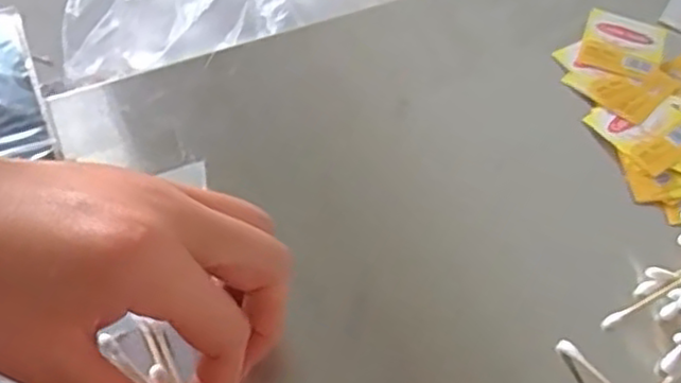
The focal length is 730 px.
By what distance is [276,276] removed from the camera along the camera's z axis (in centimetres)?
24.6

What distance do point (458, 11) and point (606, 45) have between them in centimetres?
7.5

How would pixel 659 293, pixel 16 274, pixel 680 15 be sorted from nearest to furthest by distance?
pixel 16 274
pixel 659 293
pixel 680 15

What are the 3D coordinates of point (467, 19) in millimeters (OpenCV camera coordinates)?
(63, -85, 367)

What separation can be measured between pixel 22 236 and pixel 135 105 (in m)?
0.145

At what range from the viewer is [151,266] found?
0.678 ft

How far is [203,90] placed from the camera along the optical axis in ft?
1.137

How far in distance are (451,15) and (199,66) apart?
0.126m

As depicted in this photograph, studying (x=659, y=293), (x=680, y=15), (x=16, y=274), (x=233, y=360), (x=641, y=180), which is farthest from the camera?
(x=680, y=15)

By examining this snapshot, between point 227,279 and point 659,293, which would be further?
point 659,293

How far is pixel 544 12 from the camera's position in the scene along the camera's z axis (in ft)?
1.214

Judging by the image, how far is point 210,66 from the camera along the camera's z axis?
350mm

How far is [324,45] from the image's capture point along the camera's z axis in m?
0.357

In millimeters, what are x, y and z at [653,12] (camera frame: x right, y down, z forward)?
(161, -92, 380)

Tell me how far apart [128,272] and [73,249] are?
0.017m

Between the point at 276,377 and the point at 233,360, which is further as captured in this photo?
the point at 276,377

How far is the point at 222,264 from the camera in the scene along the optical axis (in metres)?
0.235

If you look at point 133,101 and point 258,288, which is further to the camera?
point 133,101

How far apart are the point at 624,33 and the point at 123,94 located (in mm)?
247

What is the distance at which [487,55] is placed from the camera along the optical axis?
35.7 centimetres

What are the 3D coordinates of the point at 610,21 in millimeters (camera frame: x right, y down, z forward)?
(137, -86, 373)

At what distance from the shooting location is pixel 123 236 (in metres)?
0.206

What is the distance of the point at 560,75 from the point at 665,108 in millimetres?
50
